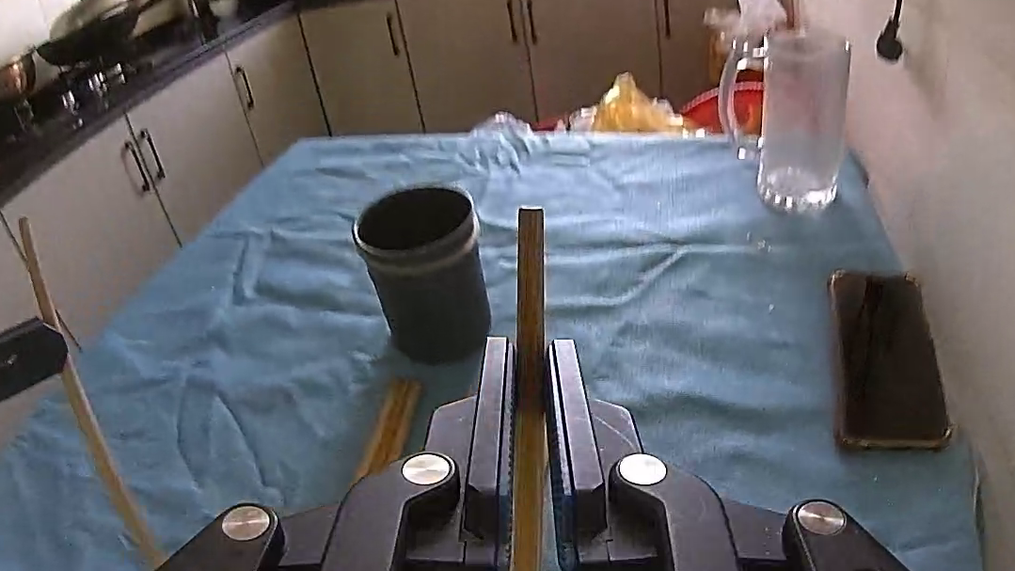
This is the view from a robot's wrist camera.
Which half, bottom or top, does the dark phone occupy after the frame is given a three-quarter turn clockwise?
top
After a quarter turn clockwise, is the dark phone above or below the black cup?
below
